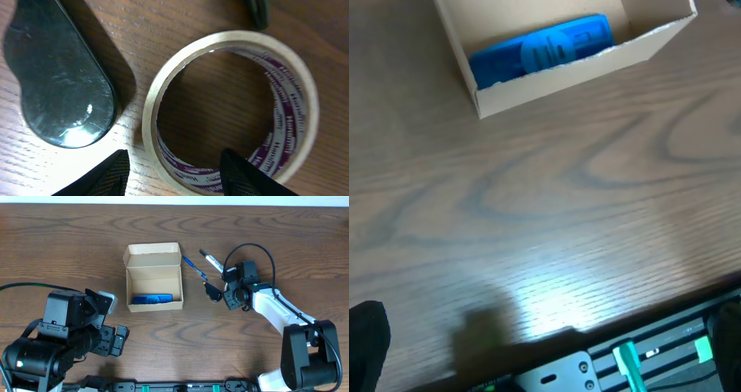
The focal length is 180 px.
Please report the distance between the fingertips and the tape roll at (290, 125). 0.071 meters.
